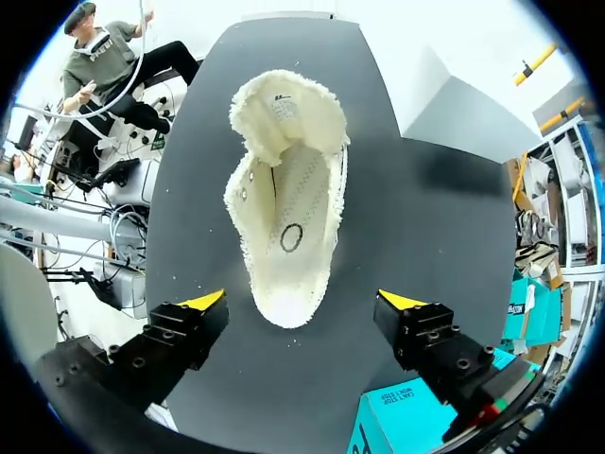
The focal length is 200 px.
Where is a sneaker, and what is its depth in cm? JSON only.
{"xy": [288, 218], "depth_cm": 22.6}
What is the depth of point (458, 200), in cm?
24.2
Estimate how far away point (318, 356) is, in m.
0.213
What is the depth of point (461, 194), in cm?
24.3
